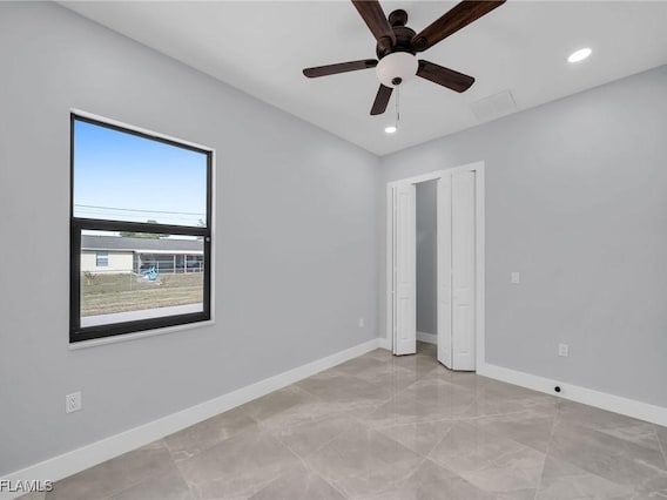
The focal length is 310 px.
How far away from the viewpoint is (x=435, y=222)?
4860 mm

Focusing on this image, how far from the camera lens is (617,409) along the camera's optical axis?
8.22 feet

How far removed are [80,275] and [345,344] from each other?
2.83m

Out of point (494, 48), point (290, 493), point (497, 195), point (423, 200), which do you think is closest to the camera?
point (290, 493)

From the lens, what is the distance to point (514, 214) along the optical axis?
317cm

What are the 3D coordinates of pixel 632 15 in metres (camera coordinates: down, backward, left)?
(-1.48, -1.87, -1.89)

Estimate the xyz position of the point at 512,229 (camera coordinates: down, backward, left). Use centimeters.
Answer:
(-22, -318, -189)

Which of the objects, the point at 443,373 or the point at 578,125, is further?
the point at 443,373

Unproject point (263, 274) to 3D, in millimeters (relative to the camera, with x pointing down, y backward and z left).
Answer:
(236, -3083, 673)

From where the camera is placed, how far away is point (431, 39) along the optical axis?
170cm

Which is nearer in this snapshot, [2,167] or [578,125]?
[2,167]

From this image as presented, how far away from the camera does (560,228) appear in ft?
9.38

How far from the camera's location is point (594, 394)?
2627 millimetres

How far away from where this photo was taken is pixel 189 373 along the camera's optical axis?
255 cm

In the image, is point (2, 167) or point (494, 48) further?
point (494, 48)

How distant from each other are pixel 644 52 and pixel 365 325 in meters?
3.78

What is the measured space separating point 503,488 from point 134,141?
329cm

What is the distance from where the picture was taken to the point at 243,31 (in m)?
2.15

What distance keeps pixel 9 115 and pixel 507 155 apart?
3923mm

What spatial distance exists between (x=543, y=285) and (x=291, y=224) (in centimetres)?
261

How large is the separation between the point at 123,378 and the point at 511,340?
11.3 ft

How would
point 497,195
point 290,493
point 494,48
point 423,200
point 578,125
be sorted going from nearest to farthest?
1. point 290,493
2. point 494,48
3. point 578,125
4. point 497,195
5. point 423,200

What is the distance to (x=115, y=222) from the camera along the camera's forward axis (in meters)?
2.22
